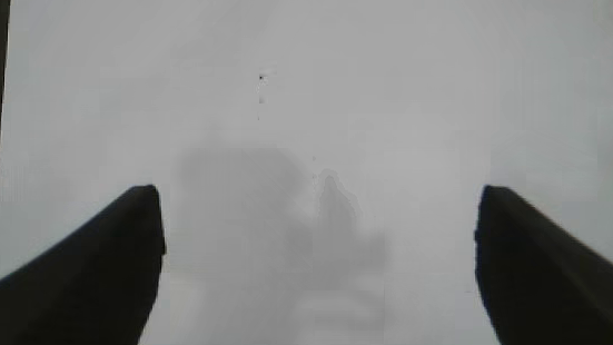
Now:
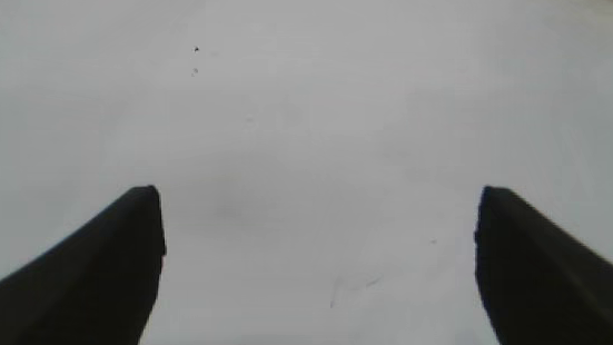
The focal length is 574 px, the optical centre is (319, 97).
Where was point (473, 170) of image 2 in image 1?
hidden
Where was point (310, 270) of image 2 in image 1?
[364, 303]
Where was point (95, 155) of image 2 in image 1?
[182, 179]
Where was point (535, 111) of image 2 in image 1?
[579, 172]
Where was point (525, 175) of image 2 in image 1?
hidden
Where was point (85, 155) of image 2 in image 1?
[173, 178]
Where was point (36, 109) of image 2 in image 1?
[126, 129]
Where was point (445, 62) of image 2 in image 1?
[502, 109]
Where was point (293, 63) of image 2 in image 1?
[356, 97]
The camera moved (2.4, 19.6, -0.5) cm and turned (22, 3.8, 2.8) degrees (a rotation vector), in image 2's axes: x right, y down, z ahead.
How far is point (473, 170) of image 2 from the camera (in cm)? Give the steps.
In image 1: hidden, so can't triangulate
Estimated depth ≈ 37.2 cm
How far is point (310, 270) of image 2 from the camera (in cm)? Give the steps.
In image 1: (364, 303)
Lens distortion: small
With the camera's turn undone = (364, 303) rotated by (-22, -3.8, -2.8) degrees = (351, 605)
Disparity in y = 605 - 270 = 335 px
Pixels from centre = 605 - 97 = 508 px
Depth = (focal length * move down - pixels from centre * move ahead) / disparity = (574 * 19.6 - 508 * (-0.5)) / 335 = (11250.4 - (-254)) / 335 = 11504.4 / 335 = 34.3 cm
